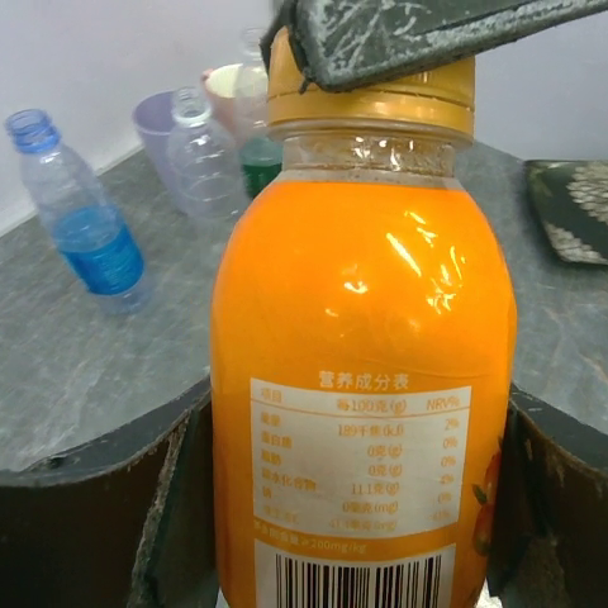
| depth order the orange cap near column 437, row 98 vs the bottle near column 85, row 224 - farther | The bottle. |
| the bottle near column 85, row 224_width | 0.058 meters. |
| direct distance the label near column 291, row 582–the bottle near column 85, row 224 | 0.425 meters. |
| the label near column 291, row 582 distance to camera | 0.087 meters. |
